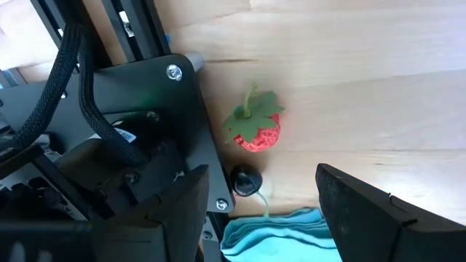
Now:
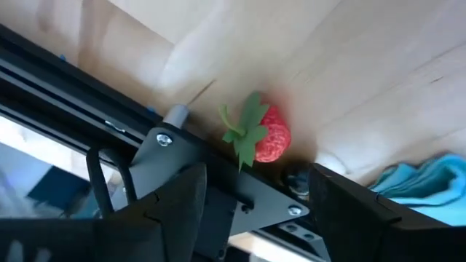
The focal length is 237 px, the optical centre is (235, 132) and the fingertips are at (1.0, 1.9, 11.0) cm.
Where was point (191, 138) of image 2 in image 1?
[194, 90]
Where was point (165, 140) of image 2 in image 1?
[175, 74]
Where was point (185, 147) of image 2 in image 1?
[181, 92]
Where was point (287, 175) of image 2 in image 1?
[239, 172]
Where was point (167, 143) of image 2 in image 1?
[175, 77]
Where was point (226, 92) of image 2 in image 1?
[250, 75]
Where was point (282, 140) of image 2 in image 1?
[273, 140]
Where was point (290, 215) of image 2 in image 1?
[216, 207]
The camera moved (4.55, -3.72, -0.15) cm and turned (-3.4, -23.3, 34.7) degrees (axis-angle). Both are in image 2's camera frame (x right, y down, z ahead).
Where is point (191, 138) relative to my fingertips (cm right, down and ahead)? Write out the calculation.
Same point in image 1: (194, 90)
Lens distortion: small
Corrected for the turn = (194, 90) rotated by (3.4, 23.3, -34.7) degrees = (265, 79)
Shift in x = 265 - 191 = 74 px
Pixels from centre = 265 - 235 = 30 px
Depth = (focal length * move right - pixels from centre * move ahead) / shift = (237 * 4.55 - 30 * (-0.15)) / 74 = (1078.35 - (-4.5)) / 74 = 1082.85 / 74 = 14.6 cm
Right of the camera = (x - centre x) * depth / focal length = (191 - 235) * 14.6 / 237 = -2.7 cm
Down from the camera = (y - centre y) * depth / focal length = (138 - 132) * 14.6 / 237 = 0.4 cm
Offset = (right, down, depth) - fingertips = (-2.7, 0.4, 14.6) - (1.0, 1.9, 11.0) = (-3.7, -1.5, 3.6) cm
Is that point where the fingertips would close? no
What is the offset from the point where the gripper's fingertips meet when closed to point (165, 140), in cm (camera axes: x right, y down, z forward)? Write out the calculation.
Same point in image 1: (175, 74)
Lens distortion: small
Corrected for the turn = (175, 74) rotated by (3.4, 23.3, -34.7) degrees = (241, 78)
Shift in x = 241 - 165 = 76 px
Pixels from centre = 241 - 235 = 6 px
Depth = (focal length * move right - pixels from centre * move ahead) / shift = (237 * 4.55 - 6 * (-0.15)) / 76 = (1078.35 - (-0.9)) / 76 = 1079.25 / 76 = 14.2 cm
Right of the camera = (x - centre x) * depth / focal length = (165 - 235) * 14.2 / 237 = -4.2 cm
Down from the camera = (y - centre y) * depth / focal length = (140 - 132) * 14.2 / 237 = 0.5 cm
Offset = (right, down, depth) - fingertips = (-4.2, 0.5, 14.2) - (1.0, 1.9, 11.0) = (-5.2, -1.4, 3.2) cm
Is that point where the fingertips would close? no
